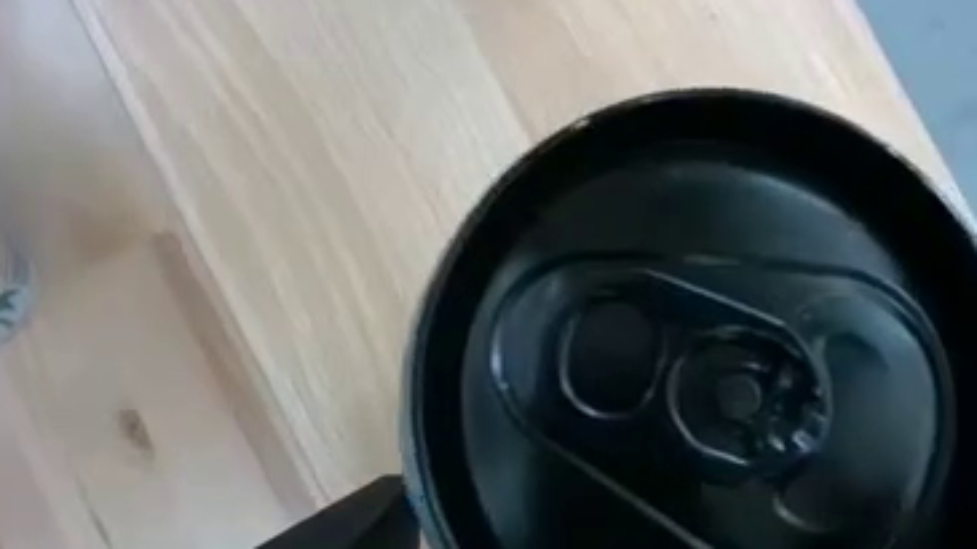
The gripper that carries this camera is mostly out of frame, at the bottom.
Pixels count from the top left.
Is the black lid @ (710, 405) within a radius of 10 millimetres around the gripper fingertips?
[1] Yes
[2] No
2
